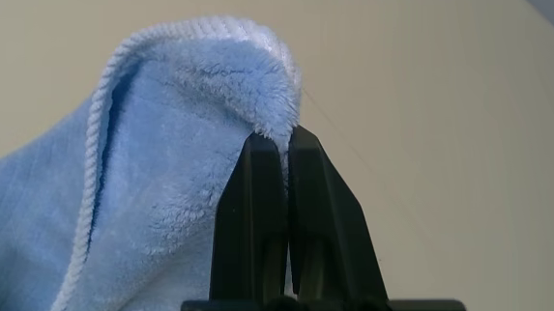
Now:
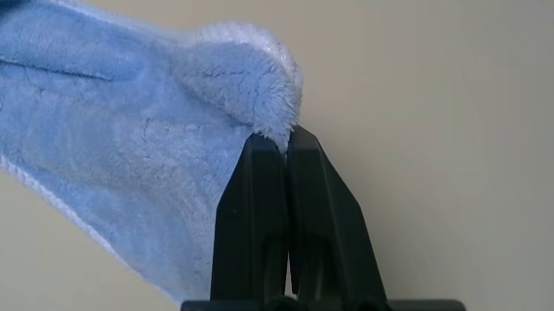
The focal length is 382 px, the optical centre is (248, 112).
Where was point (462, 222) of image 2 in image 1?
out of view
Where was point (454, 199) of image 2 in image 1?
out of view
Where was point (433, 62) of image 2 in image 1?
hidden
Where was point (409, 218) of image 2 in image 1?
out of view
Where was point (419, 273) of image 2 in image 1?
out of view
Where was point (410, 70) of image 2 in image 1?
hidden
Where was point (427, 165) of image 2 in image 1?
out of view
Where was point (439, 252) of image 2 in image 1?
out of view
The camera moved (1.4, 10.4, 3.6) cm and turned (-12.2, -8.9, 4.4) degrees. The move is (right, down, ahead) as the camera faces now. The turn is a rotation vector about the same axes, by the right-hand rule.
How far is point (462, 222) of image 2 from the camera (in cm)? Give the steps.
Same point in image 1: out of view, so can't triangulate
Estimated depth: about 31.8 cm
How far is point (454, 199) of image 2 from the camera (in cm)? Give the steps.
Same point in image 1: out of view, so can't triangulate
Estimated depth: about 32.1 cm
